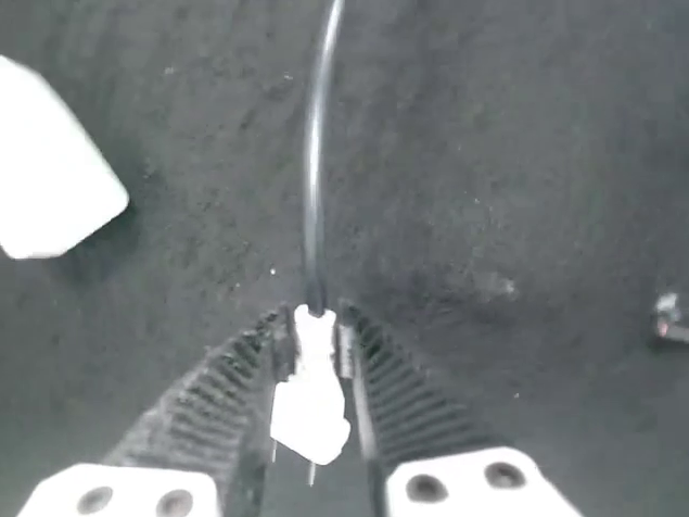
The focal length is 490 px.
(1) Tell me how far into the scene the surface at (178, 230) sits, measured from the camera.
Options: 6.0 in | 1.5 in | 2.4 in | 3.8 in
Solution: 6.0 in
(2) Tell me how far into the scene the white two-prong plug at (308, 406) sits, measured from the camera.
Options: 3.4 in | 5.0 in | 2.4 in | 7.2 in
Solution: 5.0 in
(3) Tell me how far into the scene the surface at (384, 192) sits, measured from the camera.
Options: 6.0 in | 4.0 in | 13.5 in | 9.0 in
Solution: 6.0 in
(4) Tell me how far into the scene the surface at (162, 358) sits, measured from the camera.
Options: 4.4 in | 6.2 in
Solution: 6.2 in
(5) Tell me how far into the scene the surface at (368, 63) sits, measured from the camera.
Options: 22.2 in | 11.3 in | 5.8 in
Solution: 5.8 in
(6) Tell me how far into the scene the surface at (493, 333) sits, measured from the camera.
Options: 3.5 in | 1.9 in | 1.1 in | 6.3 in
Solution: 6.3 in
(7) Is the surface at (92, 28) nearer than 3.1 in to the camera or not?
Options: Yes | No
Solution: No
